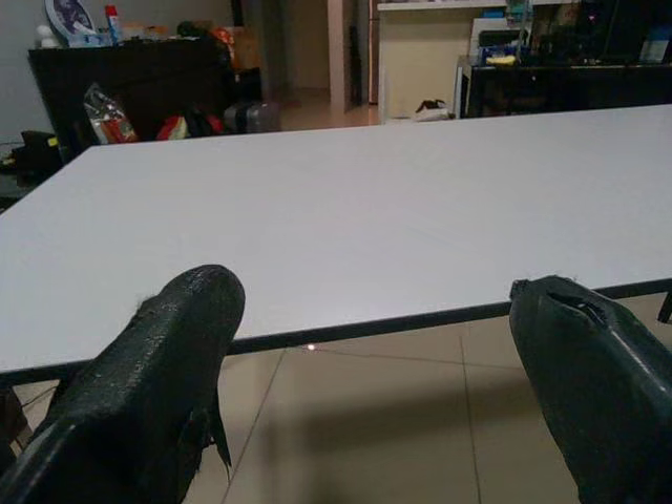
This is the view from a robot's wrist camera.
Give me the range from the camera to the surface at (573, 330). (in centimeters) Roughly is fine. 8 cm.
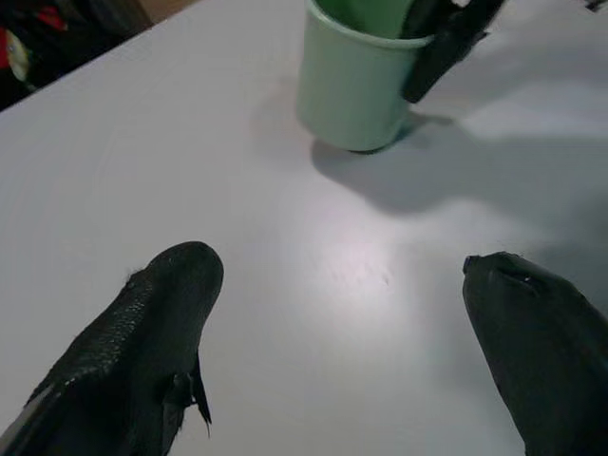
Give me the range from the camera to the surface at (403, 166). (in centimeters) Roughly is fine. 25 cm.
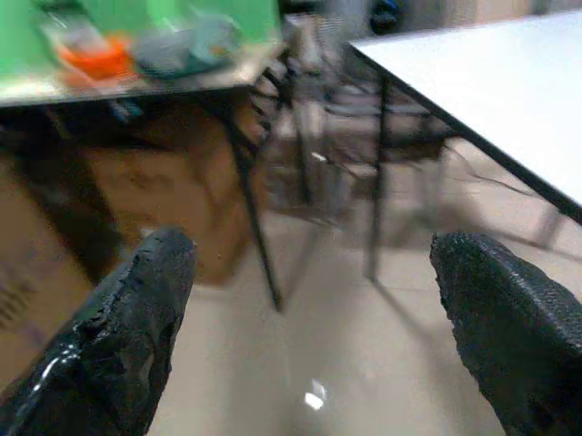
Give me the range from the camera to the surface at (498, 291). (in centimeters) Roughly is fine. 7 cm.
